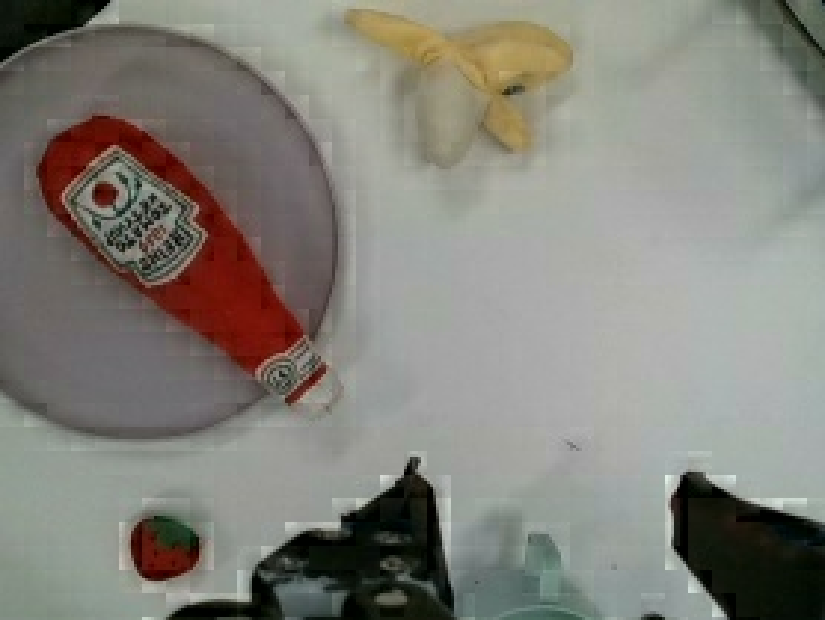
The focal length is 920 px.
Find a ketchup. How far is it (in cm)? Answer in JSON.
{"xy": [185, 268], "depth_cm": 50.3}
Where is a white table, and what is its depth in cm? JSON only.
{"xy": [645, 298], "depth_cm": 55.5}
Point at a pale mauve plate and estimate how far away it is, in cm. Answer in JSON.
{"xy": [19, 357], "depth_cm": 54.4}
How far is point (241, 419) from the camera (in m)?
0.557
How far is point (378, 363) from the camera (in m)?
0.553
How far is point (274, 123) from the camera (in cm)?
54.3
